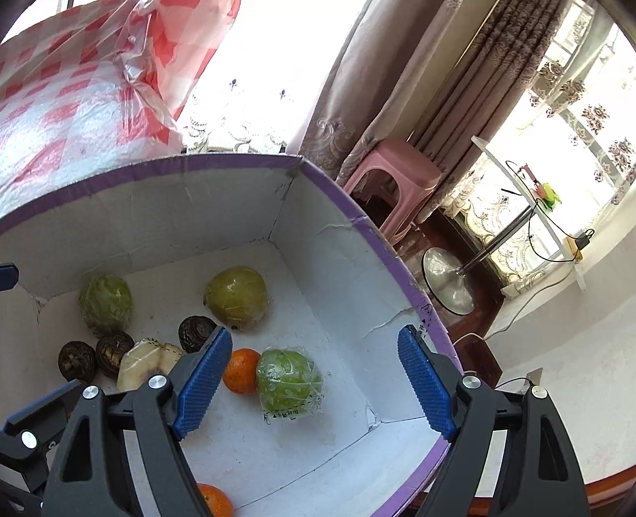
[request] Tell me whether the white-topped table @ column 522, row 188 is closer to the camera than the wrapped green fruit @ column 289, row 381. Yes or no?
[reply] no
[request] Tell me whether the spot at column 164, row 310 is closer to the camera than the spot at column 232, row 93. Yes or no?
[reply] yes
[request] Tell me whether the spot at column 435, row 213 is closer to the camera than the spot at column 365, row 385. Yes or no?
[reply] no
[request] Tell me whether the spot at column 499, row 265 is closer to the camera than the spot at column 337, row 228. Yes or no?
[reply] no
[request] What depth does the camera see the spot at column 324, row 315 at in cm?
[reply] 25.0 cm
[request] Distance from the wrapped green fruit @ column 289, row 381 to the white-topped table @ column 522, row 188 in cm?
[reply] 91.7 cm
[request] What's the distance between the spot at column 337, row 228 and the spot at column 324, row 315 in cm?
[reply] 9.0 cm
